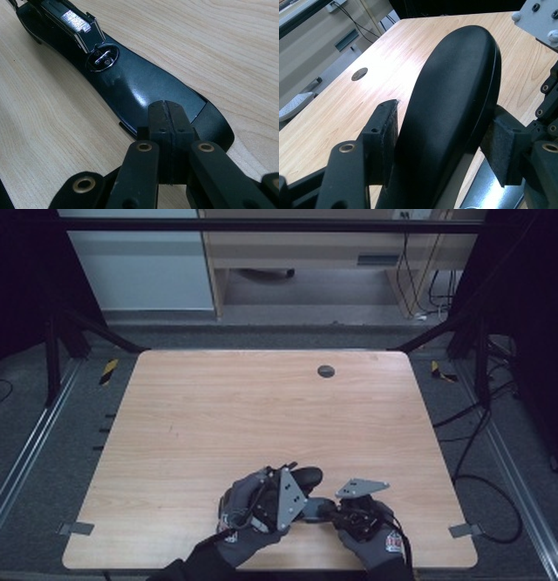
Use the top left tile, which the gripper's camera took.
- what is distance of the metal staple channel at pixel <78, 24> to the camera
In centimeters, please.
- 13.0 cm
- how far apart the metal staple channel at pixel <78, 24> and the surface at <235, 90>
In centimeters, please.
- 11.8 cm
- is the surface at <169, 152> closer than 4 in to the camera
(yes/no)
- yes
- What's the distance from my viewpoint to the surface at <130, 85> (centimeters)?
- 13.3 cm
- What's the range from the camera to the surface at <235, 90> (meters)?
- 0.131 m
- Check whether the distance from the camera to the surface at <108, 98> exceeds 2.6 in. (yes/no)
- yes
